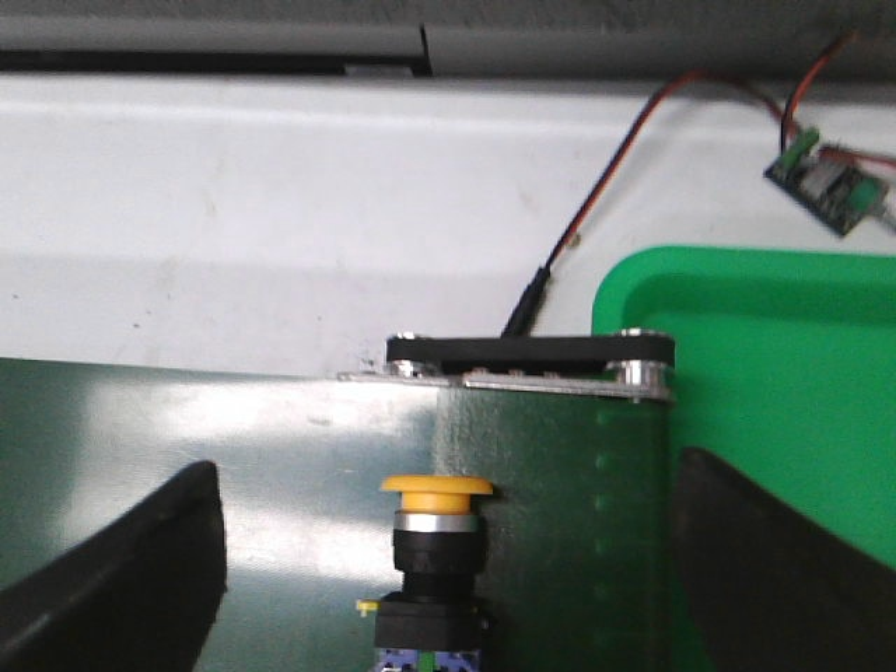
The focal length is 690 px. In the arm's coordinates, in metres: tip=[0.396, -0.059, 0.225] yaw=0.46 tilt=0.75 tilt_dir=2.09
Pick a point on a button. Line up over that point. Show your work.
Button: pixel (436, 562)
Going straight down, the gripper lands at: (481, 556)
Offset right in the picture ≈ -0.014 m
Offset up in the picture ≈ -0.002 m
Picture right, in the arm's axes = (cos(yaw), sin(yaw)) = (cos(0.46), sin(0.46)) = (0.896, 0.444)
Picture up, in the arm's axes = (-sin(yaw), cos(yaw)) = (-0.444, 0.896)
Move = offset right × picture right + offset up × picture up = -0.014 × (0.896, 0.444) + (-0.002) × (-0.444, 0.896) = (-0.012, -0.008) m
Target = tip + move = (0.396, -0.059) + (-0.012, -0.008) = (0.384, -0.067) m
Distance to move = √((-0.012)² + (-0.008)²) = 0.014 m
Lined up before moving (within 0.02 m)? 0.014 < 0.02, so yes
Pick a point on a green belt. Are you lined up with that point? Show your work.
Green belt: pixel (282, 464)
Going straight down, the gripper lands at: (481, 556)
Offset right in the picture ≈ -0.073 m
Offset up in the picture ≈ 0.034 m
Picture right, in the arm's axes = (cos(yaw), sin(yaw)) = (cos(0.46), sin(0.46)) = (0.896, 0.444)
Picture up, in the arm's axes = (-sin(yaw), cos(yaw)) = (-0.444, 0.896)
Move = offset right × picture right + offset up × picture up = -0.073 × (0.896, 0.444) + 0.034 × (-0.444, 0.896) = (-0.081, -0.002) m
Target = tip + move = (0.396, -0.059) + (-0.081, -0.002) = (0.315, -0.061) m
Distance to move = √((-0.081)² + (-0.002)²) = 0.081 m
Lined up (within 0.02 m)? 0.081 ≥ 0.02, so no
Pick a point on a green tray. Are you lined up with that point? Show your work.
Green tray: pixel (756, 364)
Going straight down, the gripper lands at: (481, 556)
Offset right in the picture ≈ 0.128 m
Offset up in the picture ≈ 0.086 m
Picture right, in the arm's axes = (cos(yaw), sin(yaw)) = (cos(0.46), sin(0.46)) = (0.896, 0.444)
Picture up, in the arm's axes = (-sin(yaw), cos(yaw)) = (-0.444, 0.896)
Move = offset right × picture right + offset up × picture up = 0.128 × (0.896, 0.444) + 0.086 × (-0.444, 0.896) = (0.077, 0.134) m
Target = tip + move = (0.396, -0.059) + (0.077, 0.134) = (0.473, 0.075) m
Distance to move = √(0.077² + 0.134²) = 0.155 m
Lined up (within 0.02 m)? 0.155 ≥ 0.02, so no
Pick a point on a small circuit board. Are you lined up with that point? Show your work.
Small circuit board: pixel (829, 189)
Going straight down, the gripper lands at: (481, 556)
Offset right in the picture ≈ 0.173 m
Offset up in the picture ≈ 0.170 m
Picture right, in the arm's axes = (cos(yaw), sin(yaw)) = (cos(0.46), sin(0.46)) = (0.896, 0.444)
Picture up, in the arm's axes = (-sin(yaw), cos(yaw)) = (-0.444, 0.896)
Move = offset right × picture right + offset up × picture up = 0.173 × (0.896, 0.444) + 0.170 × (-0.444, 0.896) = (0.080, 0.229) m
Target = tip + move = (0.396, -0.059) + (0.080, 0.229) = (0.476, 0.170) m
Distance to move = √(0.080² + 0.229²) = 0.243 m
Lined up (within 0.02 m)? 0.243 ≥ 0.02, so no
